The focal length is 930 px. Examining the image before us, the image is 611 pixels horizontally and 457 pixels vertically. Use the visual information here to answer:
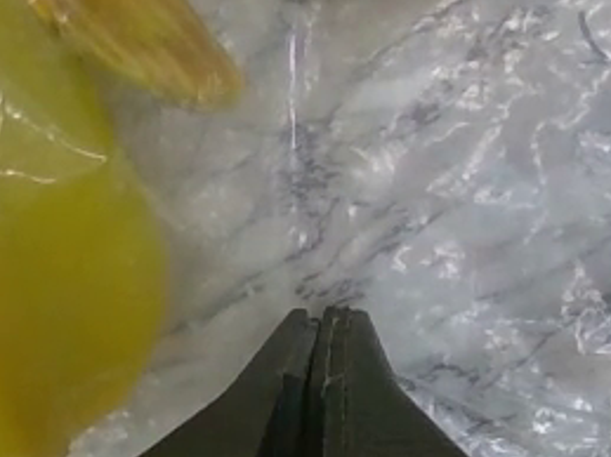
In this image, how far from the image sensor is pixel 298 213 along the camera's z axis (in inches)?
6.04

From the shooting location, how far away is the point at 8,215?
0.118 metres

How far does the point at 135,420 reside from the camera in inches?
6.03

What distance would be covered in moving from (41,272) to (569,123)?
0.088 m

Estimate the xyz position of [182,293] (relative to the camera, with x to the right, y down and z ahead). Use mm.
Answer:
(-20, 11, 153)

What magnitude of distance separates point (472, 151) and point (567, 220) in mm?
20

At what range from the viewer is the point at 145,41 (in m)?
0.128

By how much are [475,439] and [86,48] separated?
3.46 inches

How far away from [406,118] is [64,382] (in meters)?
0.068

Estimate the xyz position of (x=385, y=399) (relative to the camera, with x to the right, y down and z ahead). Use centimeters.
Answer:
(0.9, 1.9, 10.2)

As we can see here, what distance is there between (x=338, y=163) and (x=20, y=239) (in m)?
0.055

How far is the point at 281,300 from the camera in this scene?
15.4 centimetres

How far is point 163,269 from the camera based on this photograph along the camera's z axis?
0.138 meters

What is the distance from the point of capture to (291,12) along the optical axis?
0.153 meters

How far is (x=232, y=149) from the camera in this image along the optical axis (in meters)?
0.153

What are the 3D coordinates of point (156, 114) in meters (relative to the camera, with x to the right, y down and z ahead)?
(-0.024, -0.019, 0.153)

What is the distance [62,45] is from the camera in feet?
0.415
